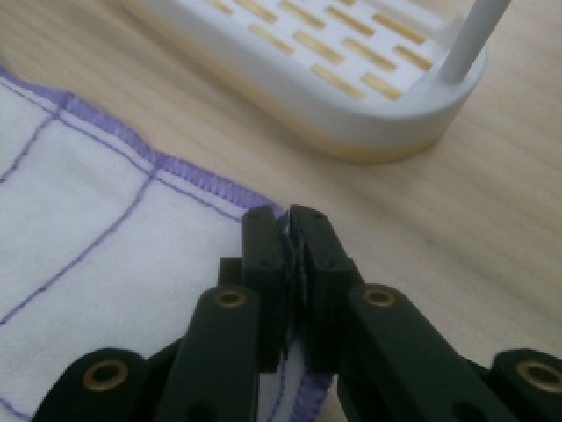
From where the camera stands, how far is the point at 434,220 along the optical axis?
0.128m

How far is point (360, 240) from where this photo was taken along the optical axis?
4.88 inches

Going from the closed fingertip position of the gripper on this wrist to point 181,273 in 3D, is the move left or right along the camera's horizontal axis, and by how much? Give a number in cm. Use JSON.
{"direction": "left", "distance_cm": 2.8}

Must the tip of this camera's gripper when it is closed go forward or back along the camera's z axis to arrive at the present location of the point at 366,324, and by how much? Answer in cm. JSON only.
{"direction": "back", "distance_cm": 4.6}

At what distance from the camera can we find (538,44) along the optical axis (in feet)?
0.528

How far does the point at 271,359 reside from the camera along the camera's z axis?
8.0cm

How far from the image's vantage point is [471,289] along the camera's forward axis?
119mm

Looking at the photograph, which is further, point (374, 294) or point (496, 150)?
point (496, 150)

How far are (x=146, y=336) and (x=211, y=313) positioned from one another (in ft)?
0.126

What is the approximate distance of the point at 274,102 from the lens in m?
0.133

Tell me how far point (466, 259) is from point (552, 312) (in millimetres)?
26

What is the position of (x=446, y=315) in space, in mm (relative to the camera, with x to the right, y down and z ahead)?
(48, 30, 115)

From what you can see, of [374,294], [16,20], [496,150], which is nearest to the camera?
[374,294]

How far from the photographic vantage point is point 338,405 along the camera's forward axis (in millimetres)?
86

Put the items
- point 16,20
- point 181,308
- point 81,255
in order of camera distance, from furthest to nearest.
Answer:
1. point 16,20
2. point 81,255
3. point 181,308

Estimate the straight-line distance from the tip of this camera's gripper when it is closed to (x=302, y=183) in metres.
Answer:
0.028

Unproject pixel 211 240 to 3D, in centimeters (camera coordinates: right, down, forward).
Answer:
(-2.2, 0.9, 12.0)

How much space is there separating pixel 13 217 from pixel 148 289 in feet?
0.186

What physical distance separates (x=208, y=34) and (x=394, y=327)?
116mm

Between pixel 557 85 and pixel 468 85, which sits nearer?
pixel 468 85

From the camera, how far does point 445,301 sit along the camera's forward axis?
11.7 cm

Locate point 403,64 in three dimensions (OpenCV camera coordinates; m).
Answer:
(0.042, -0.051, 0.138)

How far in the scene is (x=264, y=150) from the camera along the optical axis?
13.7 cm

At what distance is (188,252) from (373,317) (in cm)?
6.9

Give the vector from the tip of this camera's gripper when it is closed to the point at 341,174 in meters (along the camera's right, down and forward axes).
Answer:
(0.022, -0.021, 0.021)

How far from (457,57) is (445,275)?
0.063 metres
